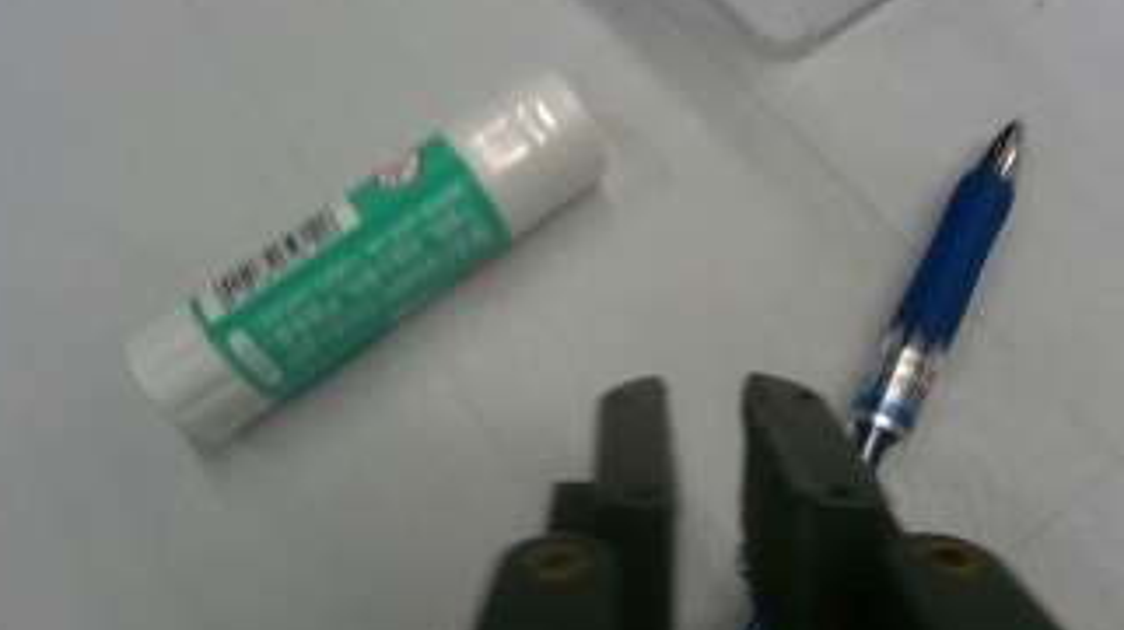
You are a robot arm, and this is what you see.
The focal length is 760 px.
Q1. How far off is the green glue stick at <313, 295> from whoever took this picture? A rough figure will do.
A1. 14 cm

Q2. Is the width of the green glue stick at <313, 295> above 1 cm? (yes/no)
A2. yes

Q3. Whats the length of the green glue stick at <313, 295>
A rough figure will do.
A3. 10 cm

